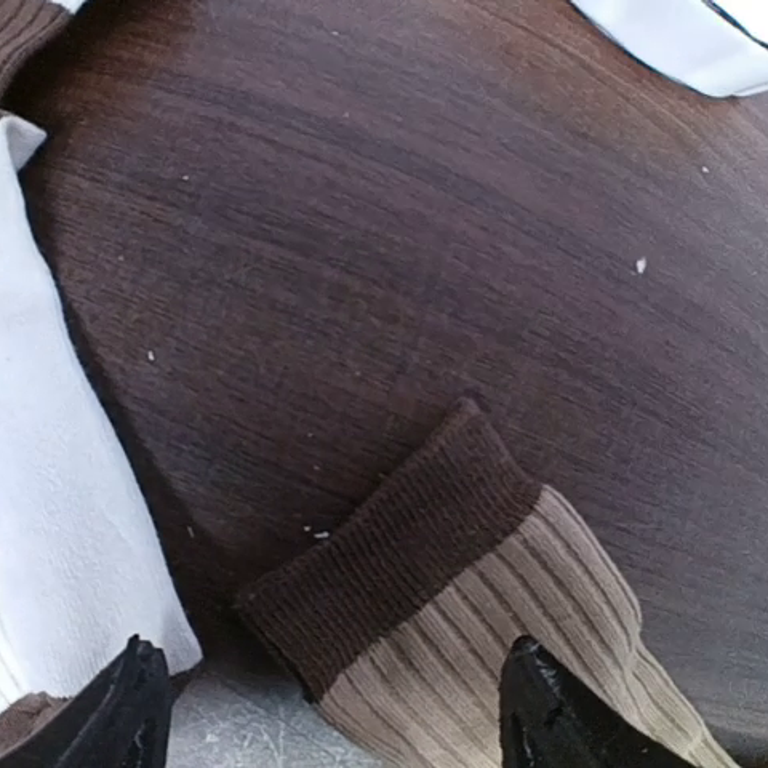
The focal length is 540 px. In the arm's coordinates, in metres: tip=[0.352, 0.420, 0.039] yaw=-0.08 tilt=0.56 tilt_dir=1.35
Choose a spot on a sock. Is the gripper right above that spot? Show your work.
Sock: at (397, 620)
Spot straight below the gripper: (324, 634)
Error right in the picture ≈ 0.017 m
Error up in the picture ≈ 0.002 m
Picture right, in the arm's axes = (cos(yaw), sin(yaw)) = (cos(-0.08), sin(-0.08)) = (0.997, -0.080)
Picture up, in the arm's axes = (-sin(yaw), cos(yaw)) = (0.080, 0.997)
Move = error right × picture right + error up × picture up = 0.017 × (0.997, -0.080) + 0.002 × (0.080, 0.997) = (0.017, 0.001) m
Goal = tip + move = (0.352, 0.420) + (0.017, 0.001) = (0.369, 0.421) m
Length of the move = √(0.017² + 0.001²) = 0.017 m
Lined up (within 0.02 m)? 0.017 < 0.02, so yes
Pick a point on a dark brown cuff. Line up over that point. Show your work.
Dark brown cuff: at (461, 495)
Spot straight below the gripper: (324, 634)
Error right in the picture ≈ 0.033 m
Error up in the picture ≈ 0.032 m
Picture right, in the arm's axes = (cos(yaw), sin(yaw)) = (cos(-0.08), sin(-0.08)) = (0.997, -0.080)
Picture up, in the arm's axes = (-sin(yaw), cos(yaw)) = (0.080, 0.997)
Move = error right × picture right + error up × picture up = 0.033 × (0.997, -0.080) + 0.032 × (0.080, 0.997) = (0.035, 0.029) m
Goal = tip + move = (0.352, 0.420) + (0.035, 0.029) = (0.387, 0.449) m
Length of the move = √(0.035² + 0.029²) = 0.045 m
Lined up before the move (within 0.02 m)? 0.045 ≥ 0.02, so no
